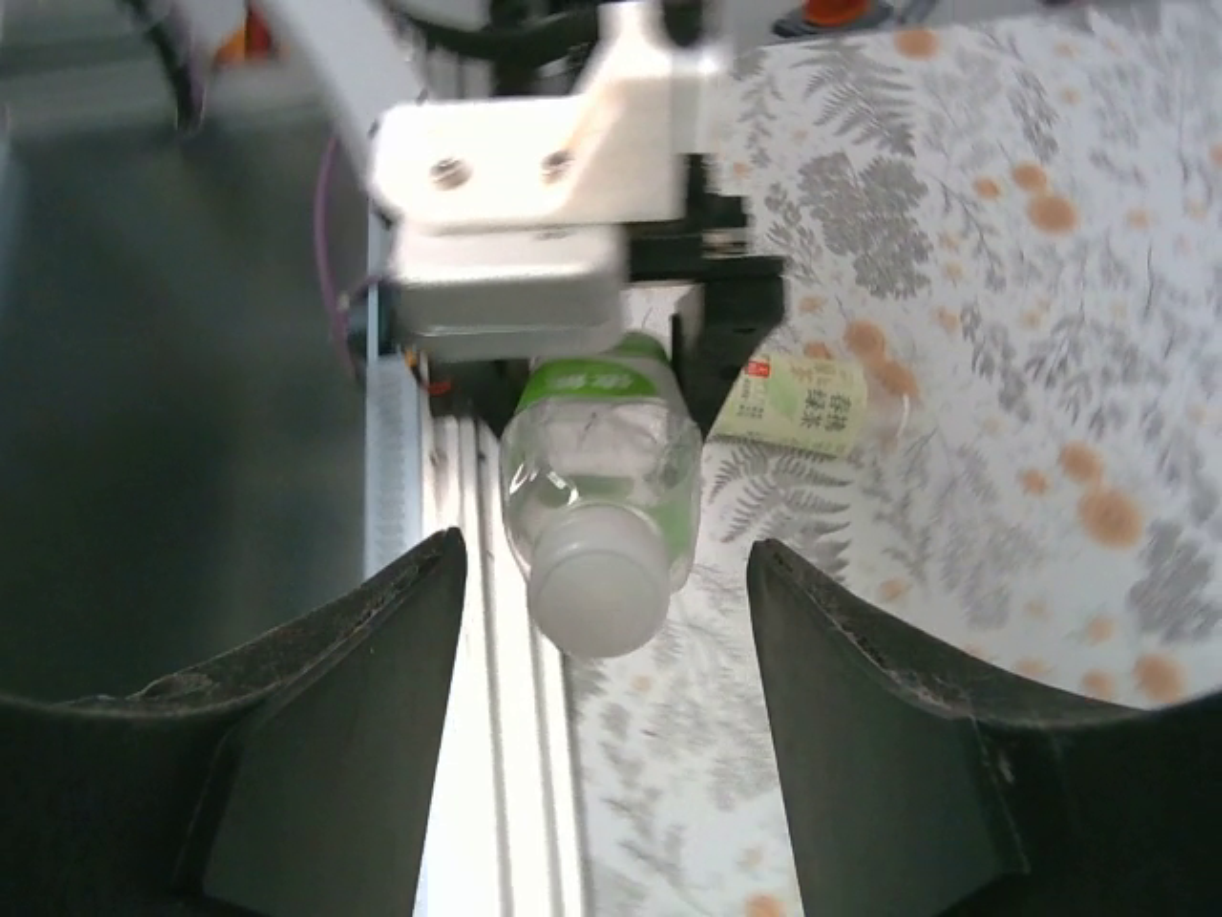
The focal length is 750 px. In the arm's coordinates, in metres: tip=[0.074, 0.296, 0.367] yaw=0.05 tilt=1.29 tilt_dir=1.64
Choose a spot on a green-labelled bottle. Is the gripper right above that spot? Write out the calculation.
Green-labelled bottle: at (594, 497)
Going straight down, the gripper lands at: (611, 577)
Offset right in the image ≈ -0.005 m
Offset up in the image ≈ 0.024 m
Image right, in the arm's axes = (cos(yaw), sin(yaw)) = (cos(0.05), sin(0.05)) = (0.999, 0.050)
Image up, in the arm's axes = (-sin(yaw), cos(yaw)) = (-0.050, 0.999)
Move = offset right × image right + offset up × image up = -0.005 × (0.999, 0.050) + 0.024 × (-0.050, 0.999) = (-0.006, 0.024) m
New position = tip + move = (0.074, 0.296) + (-0.006, 0.024) = (0.068, 0.320) m
Distance to move = √((-0.006)² + 0.024²) = 0.025 m
Lined up (within 0.02 m)? 0.025 ≥ 0.02, so no
